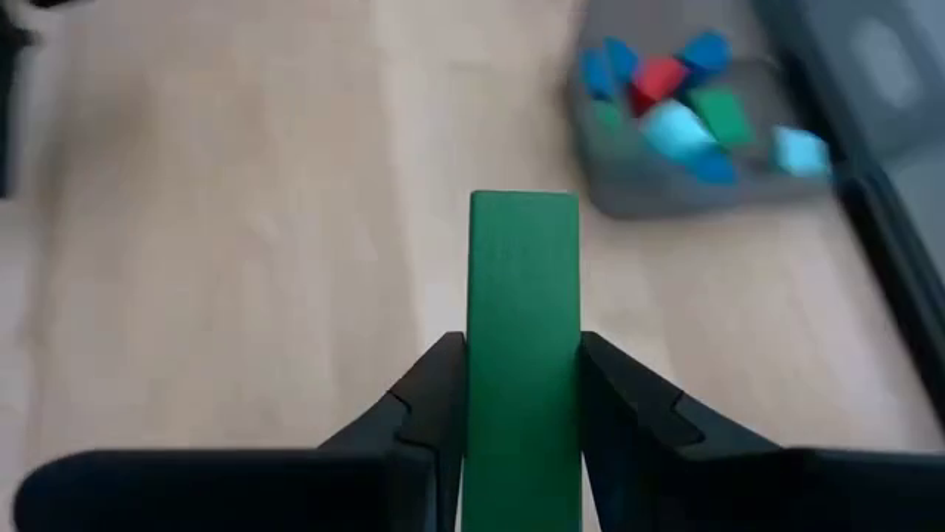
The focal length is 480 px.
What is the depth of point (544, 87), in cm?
33.0
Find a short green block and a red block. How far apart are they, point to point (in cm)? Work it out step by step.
Short green block: at (716, 105), depth: about 30.7 cm
Red block: at (660, 76), depth: about 30.2 cm
Offset in the image plane: about 4.2 cm
Depth offset = 30.7 - 30.2 = 0.5 cm
Straight-line distance = sqrt(offset in the image plane^2 + depth offset^2) = sqrt(4.2^2 + 0.5^2) = 4.2 cm
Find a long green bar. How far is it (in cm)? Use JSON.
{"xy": [523, 312], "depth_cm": 9.5}
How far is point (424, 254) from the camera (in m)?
0.279
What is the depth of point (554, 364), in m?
0.093
